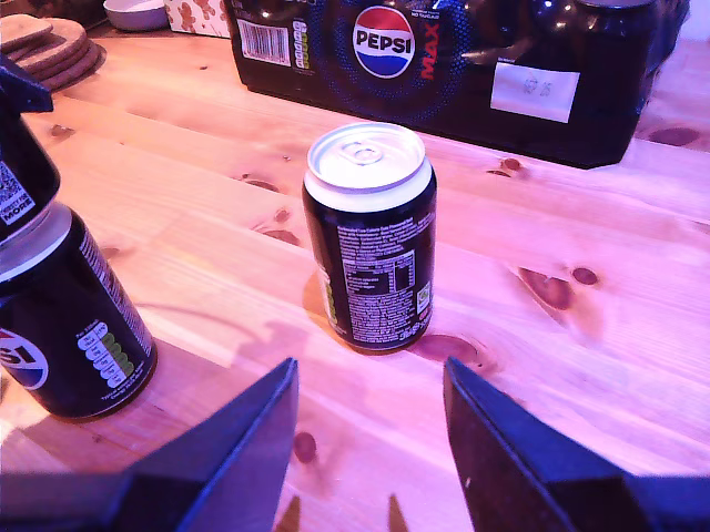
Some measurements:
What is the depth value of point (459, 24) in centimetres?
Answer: 38.0 cm
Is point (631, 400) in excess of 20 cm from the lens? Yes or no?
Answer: yes
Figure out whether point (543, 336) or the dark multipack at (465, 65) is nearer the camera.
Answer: point (543, 336)
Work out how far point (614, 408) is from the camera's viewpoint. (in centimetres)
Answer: 25.3 cm
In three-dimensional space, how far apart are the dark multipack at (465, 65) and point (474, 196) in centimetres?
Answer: 10.4 cm
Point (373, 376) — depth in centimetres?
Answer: 27.7 cm
